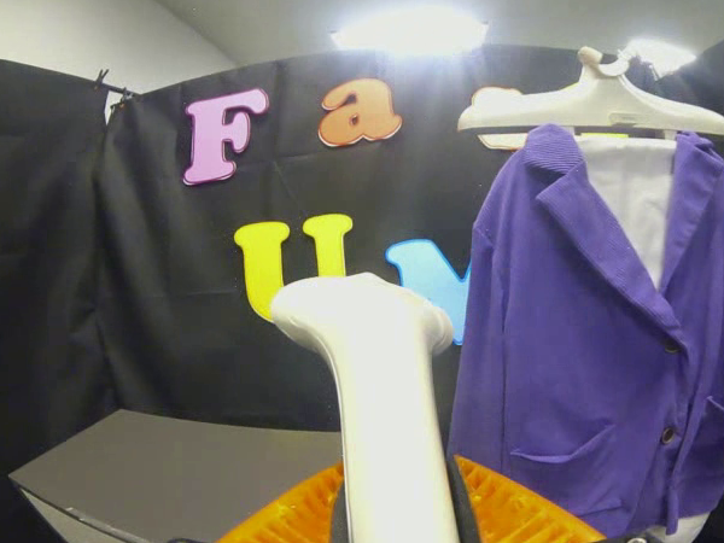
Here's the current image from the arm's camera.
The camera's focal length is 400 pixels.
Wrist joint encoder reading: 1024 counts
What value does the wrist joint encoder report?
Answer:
1024 counts
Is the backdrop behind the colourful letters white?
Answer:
No, the backdrop behind the letters is black.
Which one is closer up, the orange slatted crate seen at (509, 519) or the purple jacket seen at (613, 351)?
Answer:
orange slatted crate
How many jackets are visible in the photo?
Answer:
There is one jacket visible.
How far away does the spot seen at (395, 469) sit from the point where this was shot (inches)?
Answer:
4.1
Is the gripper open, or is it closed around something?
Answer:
Closed around a white object
